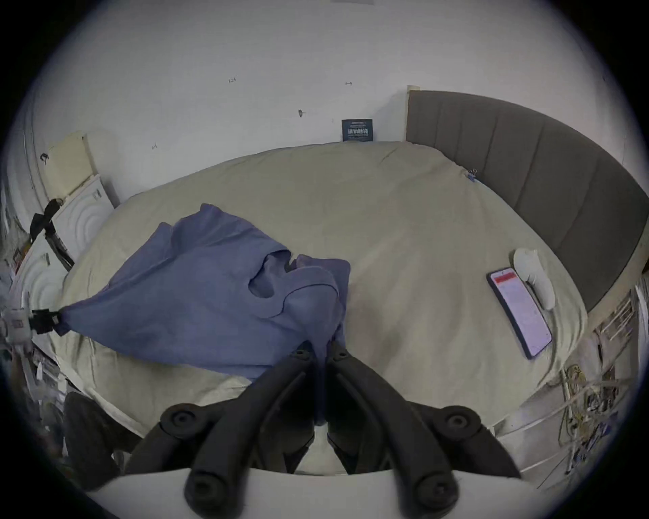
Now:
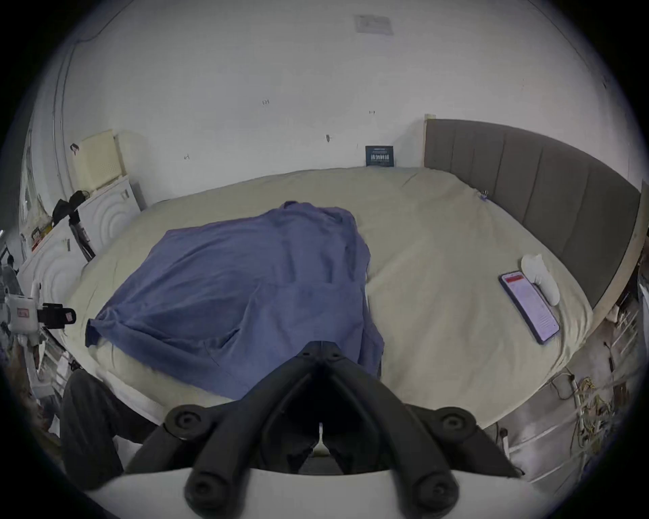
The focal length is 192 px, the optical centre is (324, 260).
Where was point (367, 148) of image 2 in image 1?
[344, 122]
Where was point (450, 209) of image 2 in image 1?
[434, 191]
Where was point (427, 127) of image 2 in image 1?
[409, 99]
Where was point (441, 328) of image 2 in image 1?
[416, 343]
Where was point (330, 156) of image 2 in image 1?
[304, 133]
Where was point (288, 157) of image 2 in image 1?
[259, 137]
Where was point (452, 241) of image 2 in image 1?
[435, 231]
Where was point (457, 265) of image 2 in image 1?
[439, 261]
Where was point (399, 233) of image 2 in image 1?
[373, 222]
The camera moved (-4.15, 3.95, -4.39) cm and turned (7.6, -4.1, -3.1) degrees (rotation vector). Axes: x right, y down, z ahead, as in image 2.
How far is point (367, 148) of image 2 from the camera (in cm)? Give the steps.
Match in image 1: (344, 122)
Lens distortion: too large to triangulate
Depth ≈ 100.3 cm
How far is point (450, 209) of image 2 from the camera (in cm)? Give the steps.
Match in image 1: (434, 191)
Lens distortion: too large to triangulate
Depth ≈ 44.5 cm
